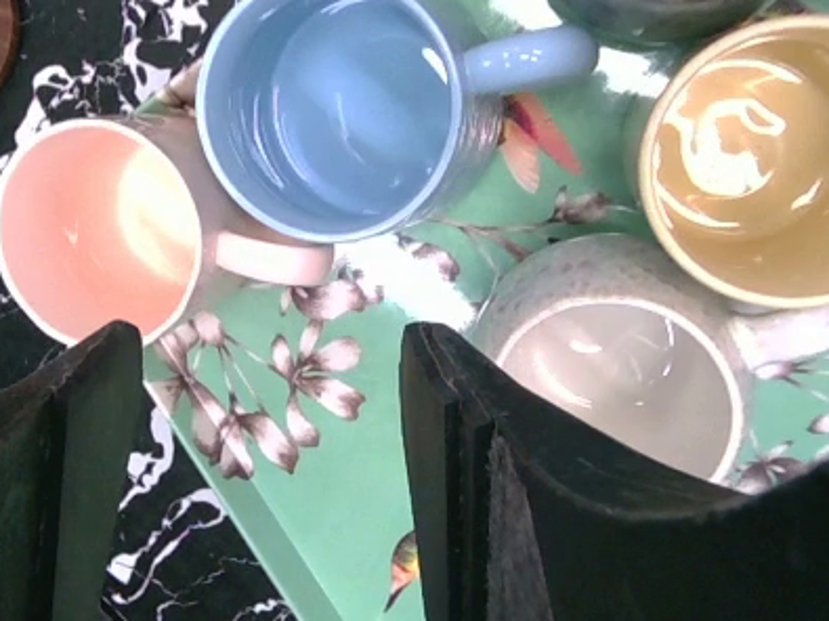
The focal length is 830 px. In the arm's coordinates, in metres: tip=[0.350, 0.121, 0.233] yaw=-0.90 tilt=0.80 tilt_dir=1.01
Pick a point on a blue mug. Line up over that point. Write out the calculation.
Blue mug: at (347, 89)
Where the gripper would land: (443, 216)
Gap right in the image: about -0.042 m
Gap up in the image: about 0.053 m
Image right, in the arm's axes = (cos(yaw), sin(yaw)) = (cos(-0.90), sin(-0.90)) = (0.622, -0.783)
Image up, in the arm's axes = (-sin(yaw), cos(yaw)) = (0.783, 0.622)
Move = gap right * image right + gap up * image up = -0.042 * (0.622, -0.783) + 0.053 * (0.783, 0.622) = (0.015, 0.066) m
New position = tip + move = (0.350, 0.121) + (0.015, 0.066) = (0.365, 0.187) m
Distance to move = sqrt(0.015^2 + 0.066^2) = 0.068 m
Lined up before moving (within 0.02 m)? 0.068 >= 0.02, so no
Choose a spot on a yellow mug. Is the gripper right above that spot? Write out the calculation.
Yellow mug: at (804, 152)
Where the gripper would land: (443, 216)
Gap right in the image: about 0.132 m
Gap up in the image: about 0.030 m
Image right, in the arm's axes = (cos(yaw), sin(yaw)) = (cos(-0.90), sin(-0.90)) = (0.622, -0.783)
Image up, in the arm's axes = (-sin(yaw), cos(yaw)) = (0.783, 0.622)
Move = gap right * image right + gap up * image up = 0.132 * (0.622, -0.783) + 0.030 * (0.783, 0.622) = (0.106, -0.085) m
New position = tip + move = (0.350, 0.121) + (0.106, -0.085) = (0.456, 0.036) m
Distance to move = sqrt(0.106^2 + (-0.085)^2) = 0.136 m
Lined up (within 0.02 m)? 0.136 >= 0.02, so no
